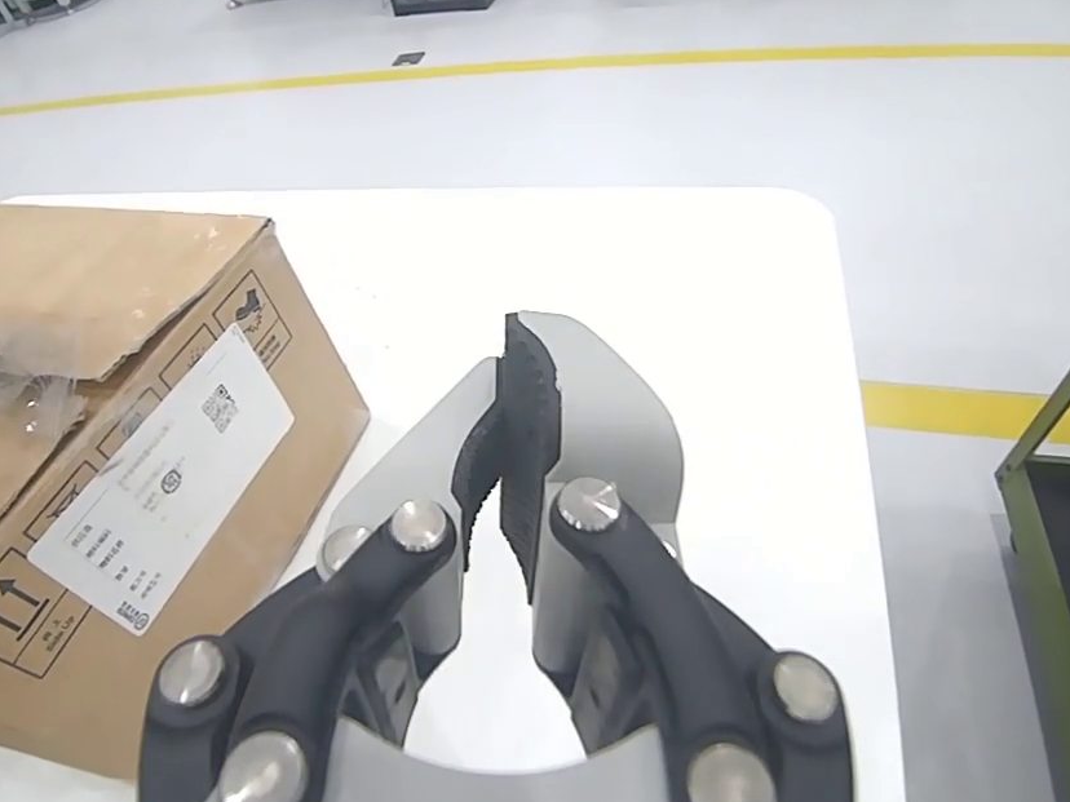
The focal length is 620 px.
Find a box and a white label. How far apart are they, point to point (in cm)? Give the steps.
Box: pixel (176, 327), depth ≈ 27.0 cm
White label: pixel (124, 544), depth ≈ 25.7 cm
Difference across the image ≈ 9.3 cm
Depth difference = 27.0 − 25.7 = 1.3 cm
Straight-line distance = √(difference across the image² + depth difference²) = √(9.3² + 1.3²) = 9.4 cm
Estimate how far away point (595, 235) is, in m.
0.517
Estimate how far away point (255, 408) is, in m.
0.319
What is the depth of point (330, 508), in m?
0.382
